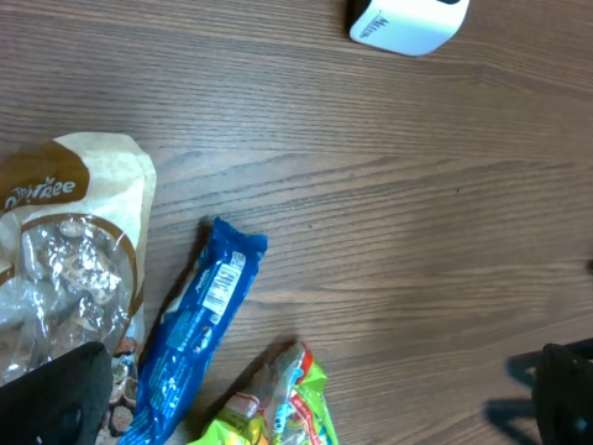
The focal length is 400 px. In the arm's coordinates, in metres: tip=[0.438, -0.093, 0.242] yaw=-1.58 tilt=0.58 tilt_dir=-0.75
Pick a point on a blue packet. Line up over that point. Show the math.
Blue packet: pixel (198, 315)
Spot straight below the gripper: (190, 252)
Offset right in the picture ≈ 0.001 m
Offset up in the picture ≈ -0.042 m
Picture right, in the arm's axes = (cos(yaw), sin(yaw)) = (cos(-1.58), sin(-1.58)) = (-0.009, -1.000)
Picture up, in the arm's axes = (-sin(yaw), cos(yaw)) = (1.000, -0.009)
Move = offset right * picture right + offset up * picture up = 0.001 * (-0.009, -1.000) + (-0.042) * (1.000, -0.009) = (-0.042, -0.001) m
New position = tip + move = (0.438, -0.093) + (-0.042, -0.001) = (0.396, -0.094) m
Distance to move = sqrt((-0.042)^2 + (-0.001)^2) = 0.042 m
Lined up already (within 0.02 m)? 0.042 >= 0.02, so no
